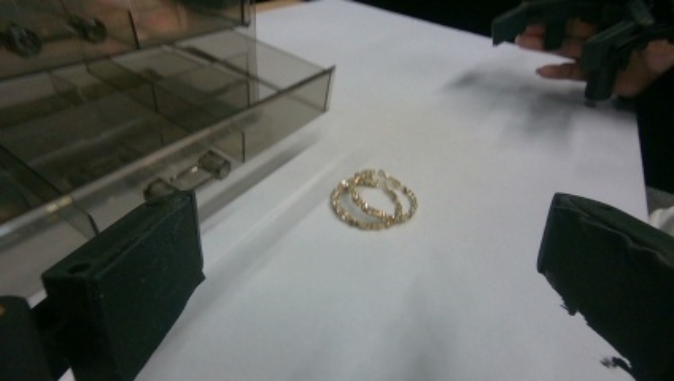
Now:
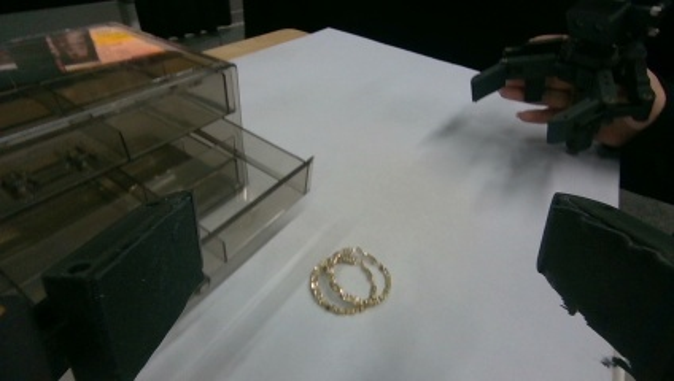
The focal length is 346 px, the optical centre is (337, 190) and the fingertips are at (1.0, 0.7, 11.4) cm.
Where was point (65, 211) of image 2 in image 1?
[67, 92]
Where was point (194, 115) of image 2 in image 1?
[206, 20]
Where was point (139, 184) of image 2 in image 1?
[147, 83]
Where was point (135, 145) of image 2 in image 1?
[145, 31]
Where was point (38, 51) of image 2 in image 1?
out of view
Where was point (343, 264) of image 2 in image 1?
[365, 186]
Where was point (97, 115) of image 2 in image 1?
out of view
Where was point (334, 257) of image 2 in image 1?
[355, 178]
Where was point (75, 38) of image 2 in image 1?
out of view
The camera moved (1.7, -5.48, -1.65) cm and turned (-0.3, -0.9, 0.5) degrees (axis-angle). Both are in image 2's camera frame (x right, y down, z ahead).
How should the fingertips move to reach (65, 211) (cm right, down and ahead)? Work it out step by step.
Same point in image 1: (67, 92)
Lens distortion: small
Without the rotation = (67, 92) rotated by (0.3, 0.9, -0.5) degrees = (74, 94)
Parallax in y = 94 − 211 = -117 px
Pixels from centre = 94 − 190 = -96 px
Depth = (focal length × move down − pixels from centre × move ahead) / parallax = (346 × (-5.48) − (-96) × (-1.65)) / (-117) = (-1896.08 − 158.4) / (-117) = -2054.48 / (-117) = 17.6 cm
Right of the camera ≈ -14.0 cm
Down from the camera ≈ 1.1 cm
From the fingertips = (right, down, depth) − fingertips = (-14.0, 1.1, 17.6) − (1.0, 0.7, 11.4) = (-15.0, 0.4, 6.2) cm
If I closed now, would that point be between the fingertips? no
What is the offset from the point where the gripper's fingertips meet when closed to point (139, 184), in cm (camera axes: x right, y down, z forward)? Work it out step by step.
Same point in image 1: (147, 83)
Lens distortion: small
Without the rotation = (147, 83) rotated by (0.3, 0.9, -0.5) degrees = (153, 84)
Parallax in y = 84 − 184 = -100 px
Pixels from centre = 84 − 190 = -106 px
Depth = (focal length × move down − pixels from centre × move ahead) / parallax = (346 × (-5.48) − (-106) × (-1.65)) / (-100) = (-1896.08 − 174.9) / (-100) = -2070.98 / (-100) = 20.7 cm
Right of the camera = (x − centre x) × depth / focal length = (139 − 337) × 20.7 / 346 = -11.8 cm
Down from the camera = (y − centre y) × depth / focal length = (184 − 190) × 20.7 / 346 = -0.4 cm
From the fingertips = (right, down, depth) − fingertips = (-11.8, -0.4, 20.7) − (1.0, 0.7, 11.4) = (-12.8, -1.1, 9.3) cm
If I closed now, would that point be between the fingertips? no
